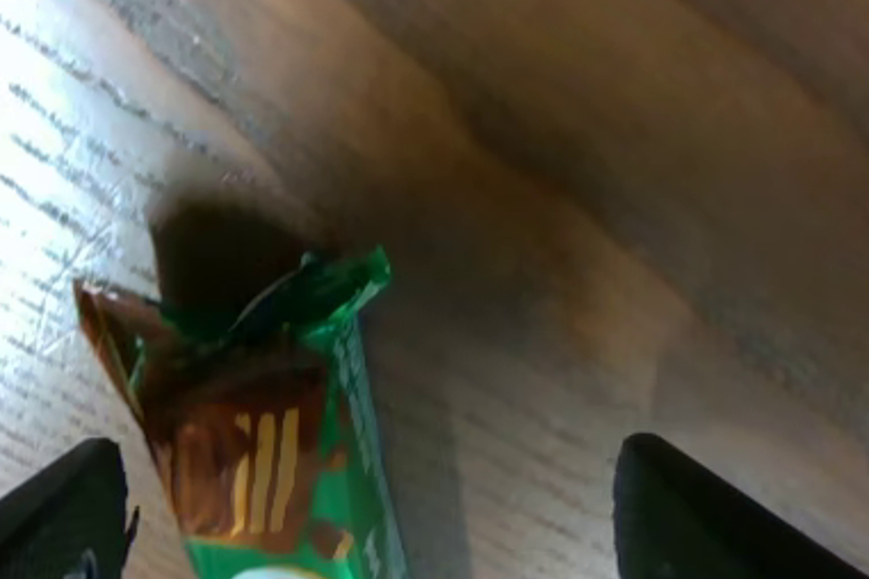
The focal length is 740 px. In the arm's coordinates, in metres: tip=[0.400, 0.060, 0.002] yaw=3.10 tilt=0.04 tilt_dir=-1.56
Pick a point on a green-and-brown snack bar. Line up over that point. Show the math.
Green-and-brown snack bar: pixel (265, 454)
Where the gripper would land: (359, 494)
Error right in the picture ≈ -0.011 m
Error up in the picture ≈ 0.013 m
Picture right, in the arm's axes = (cos(yaw), sin(yaw)) = (cos(3.10), sin(3.10)) = (-0.999, 0.042)
Picture up, in the arm's axes = (-sin(yaw), cos(yaw)) = (-0.042, -0.999)
Move = error right * picture right + error up * picture up = -0.011 * (-0.999, 0.042) + 0.013 * (-0.042, -0.999) = (0.010, -0.013) m
New position = tip + move = (0.400, 0.060) + (0.010, -0.013) = (0.410, 0.047) m
Length of the move = sqrt(0.010^2 + (-0.013)^2) = 0.016 m
Lined up to begin with (within 0.02 m)? 0.016 < 0.02, so yes
